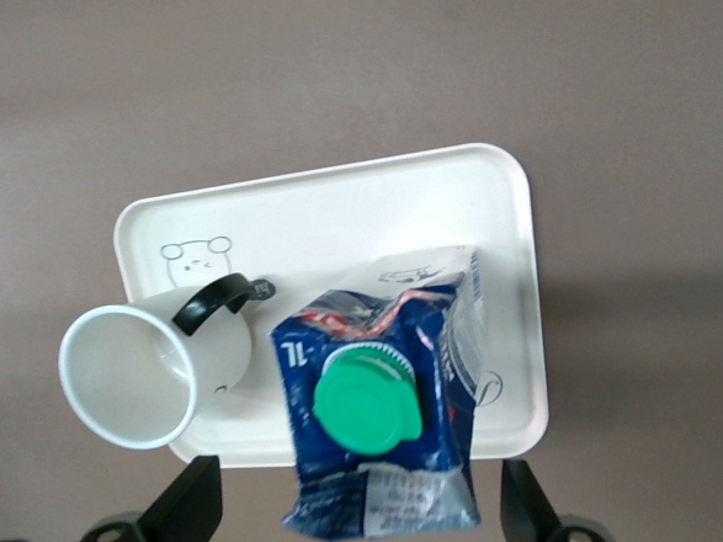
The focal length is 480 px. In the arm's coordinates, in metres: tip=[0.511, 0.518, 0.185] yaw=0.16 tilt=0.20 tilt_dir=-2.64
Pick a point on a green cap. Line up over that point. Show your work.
Green cap: pixel (365, 407)
Going straight down, the gripper lands at: (365, 471)
Offset right in the picture ≈ 0.005 m
Offset up in the picture ≈ 0.031 m
Picture right, in the arm's axes = (cos(yaw), sin(yaw)) = (cos(0.16), sin(0.16)) = (0.987, 0.159)
Picture up, in the arm's axes = (-sin(yaw), cos(yaw)) = (-0.159, 0.987)
Move = offset right × picture right + offset up × picture up = 0.005 × (0.987, 0.159) + 0.031 × (-0.159, 0.987) = (0.000, 0.031) m
New position = tip + move = (0.511, 0.518) + (0.000, 0.031) = (0.511, 0.549) m
Distance to move = √(0.000² + 0.031²) = 0.031 m
Lined up before moving (within 0.02 m)? 0.031 ≥ 0.02, so no
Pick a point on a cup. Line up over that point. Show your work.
Cup: pixel (143, 364)
Going straight down, the gripper lands at: (365, 471)
Offset right in the picture ≈ -0.206 m
Offset up in the picture ≈ -0.020 m (measured parallel to the ground, though from here the point appears above the landing spot)
Picture right, in the arm's axes = (cos(yaw), sin(yaw)) = (cos(0.16), sin(0.16)) = (0.987, 0.159)
Picture up, in the arm's axes = (-sin(yaw), cos(yaw)) = (-0.159, 0.987)
Move = offset right × picture right + offset up × picture up = -0.206 × (0.987, 0.159) + (-0.020) × (-0.159, 0.987) = (-0.200, -0.052) m
New position = tip + move = (0.511, 0.518) + (-0.200, -0.052) = (0.311, 0.466) m
Distance to move = √((-0.200)² + (-0.052)²) = 0.207 m
Lined up before moving (within 0.02 m)? 0.207 ≥ 0.02, so no
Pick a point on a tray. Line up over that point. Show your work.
Tray: pixel (299, 230)
Going straight down, the gripper lands at: (365, 471)
Offset right in the picture ≈ -0.093 m
Offset up in the picture ≈ 0.074 m
Picture right, in the arm's axes = (cos(yaw), sin(yaw)) = (cos(0.16), sin(0.16)) = (0.987, 0.159)
Picture up, in the arm's axes = (-sin(yaw), cos(yaw)) = (-0.159, 0.987)
Move = offset right × picture right + offset up × picture up = -0.093 × (0.987, 0.159) + 0.074 × (-0.159, 0.987) = (-0.104, 0.058) m
New position = tip + move = (0.511, 0.518) + (-0.104, 0.058) = (0.407, 0.576) m
Distance to move = √((-0.104)² + 0.058²) = 0.119 m
Lined up before moving (within 0.02 m)? 0.119 ≥ 0.02, so no
